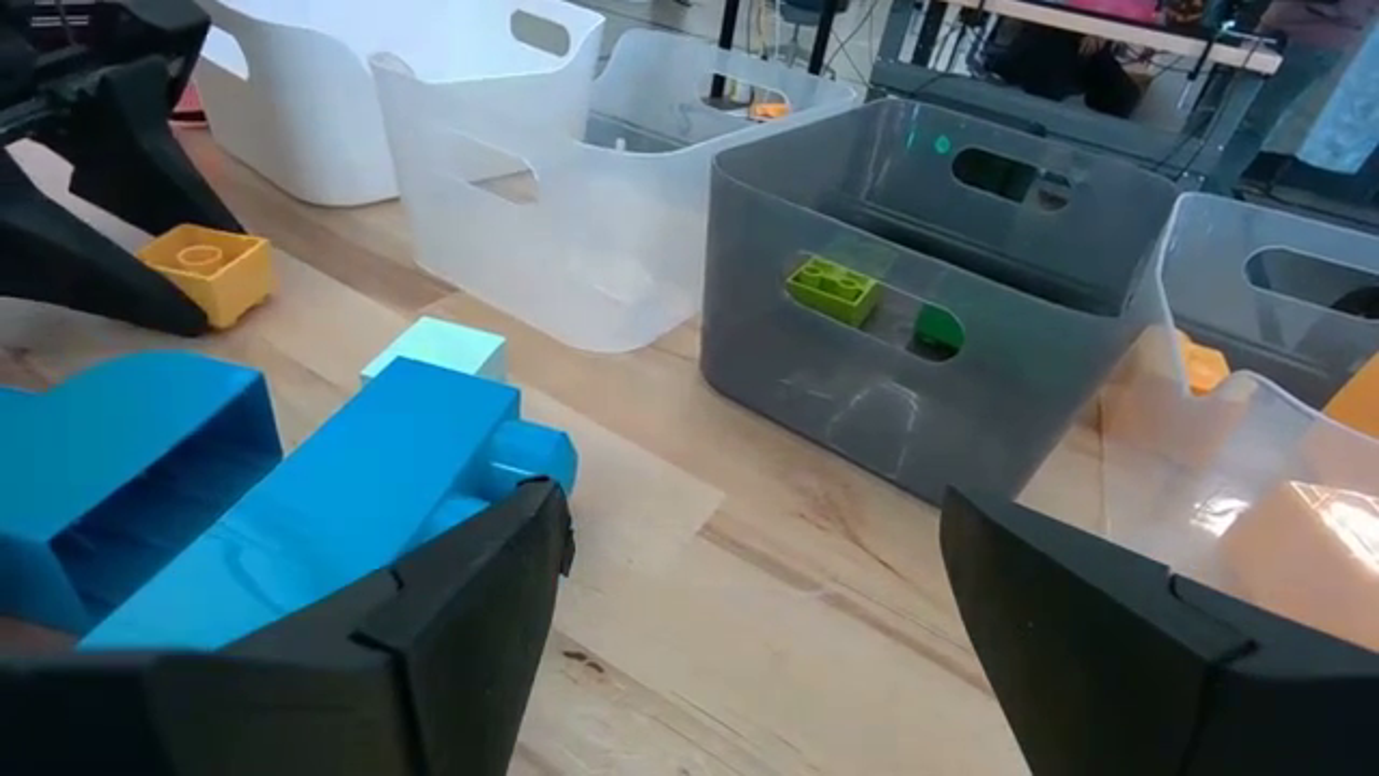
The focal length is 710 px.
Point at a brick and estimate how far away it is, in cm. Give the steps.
Position in the image: (205, 272)
Endpoints: (180, 227), (260, 305)
Size in the image = √((260 - 180)² + (305 - 227)²) = 112 px
Actual size ≈ 3.9 cm
Depth = focal length · actual size / size in the image = 710 · 3.9 / 112 = 24.7 cm
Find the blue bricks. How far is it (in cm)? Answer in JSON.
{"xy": [324, 486], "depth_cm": 15.8}
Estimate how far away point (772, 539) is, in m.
0.212
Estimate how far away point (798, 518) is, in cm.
22.1
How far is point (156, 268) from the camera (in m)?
0.236
